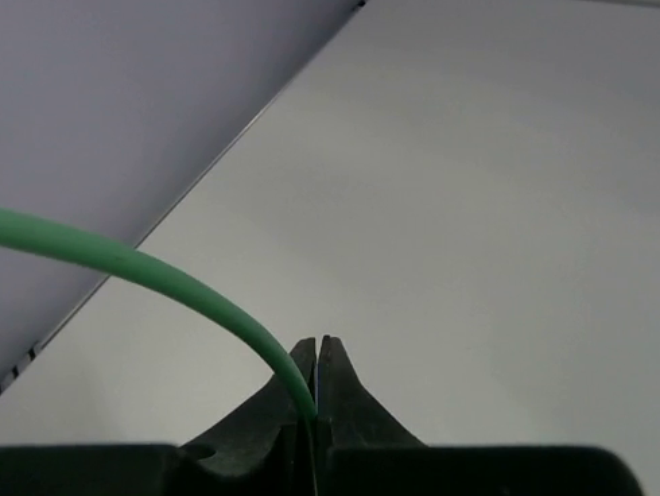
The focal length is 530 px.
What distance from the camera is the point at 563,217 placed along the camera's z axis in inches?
13.88

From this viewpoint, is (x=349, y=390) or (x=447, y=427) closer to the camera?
(x=349, y=390)

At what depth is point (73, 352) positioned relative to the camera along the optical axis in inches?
22.35

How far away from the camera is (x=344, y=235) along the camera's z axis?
0.452 metres

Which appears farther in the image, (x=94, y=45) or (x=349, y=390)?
(x=94, y=45)

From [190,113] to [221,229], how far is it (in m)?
0.189

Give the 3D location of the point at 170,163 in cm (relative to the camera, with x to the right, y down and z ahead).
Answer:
(-19.9, -10.4, 67.3)

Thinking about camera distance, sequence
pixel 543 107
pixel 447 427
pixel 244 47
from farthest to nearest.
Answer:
pixel 244 47
pixel 543 107
pixel 447 427

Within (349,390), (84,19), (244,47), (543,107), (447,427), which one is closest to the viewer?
(349,390)

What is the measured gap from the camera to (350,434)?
80 millimetres

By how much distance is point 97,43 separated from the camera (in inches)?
22.75

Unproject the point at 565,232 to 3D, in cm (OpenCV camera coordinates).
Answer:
(15.4, -1.0, 34.6)

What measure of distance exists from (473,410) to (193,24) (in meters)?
0.522

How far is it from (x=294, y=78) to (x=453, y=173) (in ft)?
0.978

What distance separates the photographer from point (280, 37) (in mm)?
675

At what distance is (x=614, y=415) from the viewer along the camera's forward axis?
0.883 ft

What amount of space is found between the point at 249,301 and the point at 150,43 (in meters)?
0.330

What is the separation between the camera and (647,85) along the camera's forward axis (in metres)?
0.378

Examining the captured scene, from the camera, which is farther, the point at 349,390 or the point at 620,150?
the point at 620,150

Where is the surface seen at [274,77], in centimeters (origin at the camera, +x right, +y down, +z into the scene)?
(-7.1, -21.6, 69.3)

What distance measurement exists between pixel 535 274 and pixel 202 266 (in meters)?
0.323

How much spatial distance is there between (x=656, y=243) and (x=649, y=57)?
0.537 feet

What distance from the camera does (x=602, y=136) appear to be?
1.225 feet
